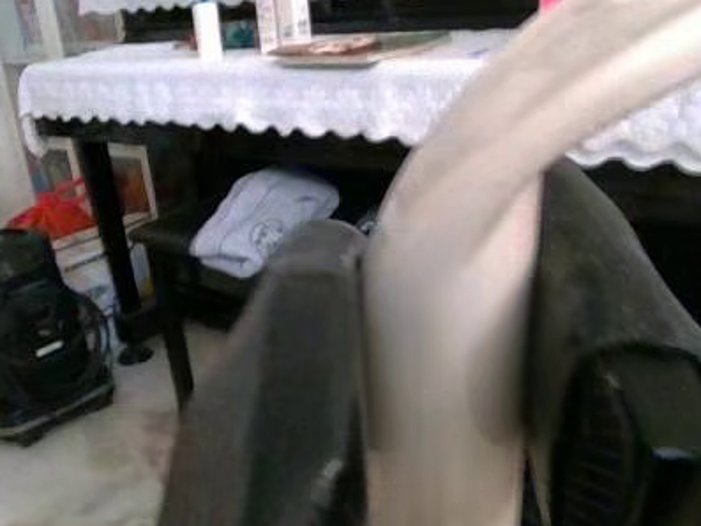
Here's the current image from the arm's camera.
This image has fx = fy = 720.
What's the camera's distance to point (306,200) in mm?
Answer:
1135 mm
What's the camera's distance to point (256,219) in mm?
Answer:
1111 mm
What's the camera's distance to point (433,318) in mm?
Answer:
72 mm
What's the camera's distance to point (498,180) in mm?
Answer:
65 mm
